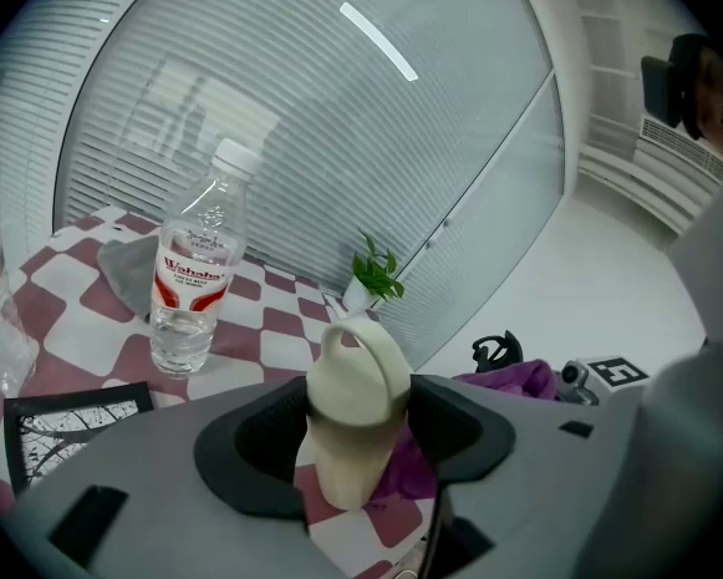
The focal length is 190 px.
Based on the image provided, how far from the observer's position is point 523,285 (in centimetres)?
125.2

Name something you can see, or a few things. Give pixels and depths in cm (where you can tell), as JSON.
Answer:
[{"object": "checked bench", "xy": [83, 329]}, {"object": "small potted plant", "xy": [375, 273], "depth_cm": 54.5}, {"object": "water bottle", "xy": [194, 279]}, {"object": "cream drink container", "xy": [357, 379]}]

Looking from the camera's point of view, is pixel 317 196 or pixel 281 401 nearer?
pixel 281 401

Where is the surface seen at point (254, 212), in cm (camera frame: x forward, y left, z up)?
(39.8, 25.9, 18.7)

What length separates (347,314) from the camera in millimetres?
543

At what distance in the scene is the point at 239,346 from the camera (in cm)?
23.5

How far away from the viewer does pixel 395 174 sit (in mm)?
497

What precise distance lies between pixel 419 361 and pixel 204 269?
1.656 meters

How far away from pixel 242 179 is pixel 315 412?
144 mm

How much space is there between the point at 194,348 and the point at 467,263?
1.090 meters

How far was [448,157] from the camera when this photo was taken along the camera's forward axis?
52.0 cm

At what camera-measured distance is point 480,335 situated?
1379mm

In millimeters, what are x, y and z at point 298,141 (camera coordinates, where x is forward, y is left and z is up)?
(343, 142, 334)

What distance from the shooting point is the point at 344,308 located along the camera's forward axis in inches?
22.00

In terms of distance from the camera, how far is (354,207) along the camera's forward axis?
1.670 feet

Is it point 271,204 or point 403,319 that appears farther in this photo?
point 403,319

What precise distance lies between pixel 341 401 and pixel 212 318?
13.0cm

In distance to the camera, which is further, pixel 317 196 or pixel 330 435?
pixel 317 196
